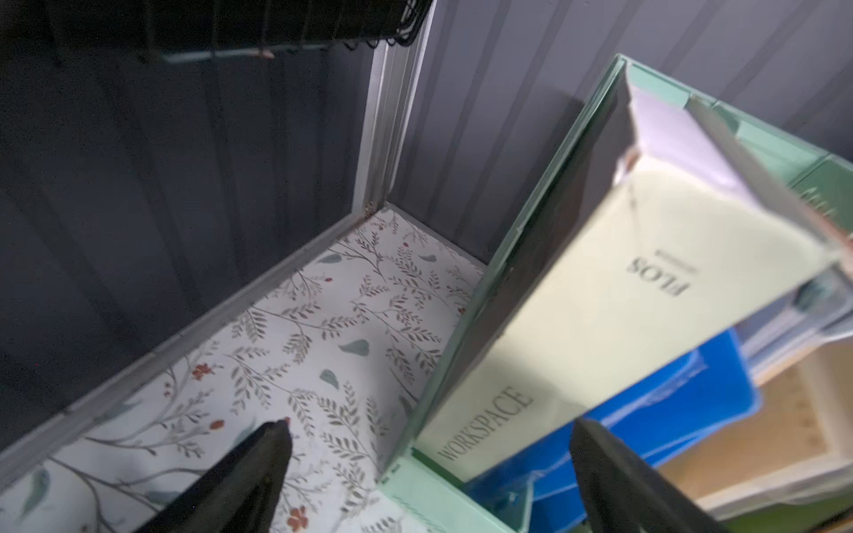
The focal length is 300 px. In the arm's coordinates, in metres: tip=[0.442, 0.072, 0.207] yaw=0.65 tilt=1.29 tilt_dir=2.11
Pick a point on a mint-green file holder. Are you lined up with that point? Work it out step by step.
Mint-green file holder: pixel (407, 469)
Going straight down, the gripper lands at: (339, 524)
Offset right in the picture ~ 0.026 m
Offset up in the picture ~ 0.018 m
Picture right, in the arm's axes = (cos(yaw), sin(yaw)) = (cos(0.65), sin(0.65)) = (0.796, 0.605)
Picture up, in the arm's axes = (-sin(yaw), cos(yaw)) = (-0.605, 0.796)
Move = offset right * picture right + offset up * picture up = 0.026 * (0.796, 0.605) + 0.018 * (-0.605, 0.796) = (0.010, 0.030) m
New position = tip + move = (0.442, 0.072) + (0.010, 0.030) = (0.452, 0.102) m
Length of the move = sqrt(0.010**2 + 0.030**2) = 0.032 m
Lined up (within 0.02 m)? 0.032 >= 0.02, so no
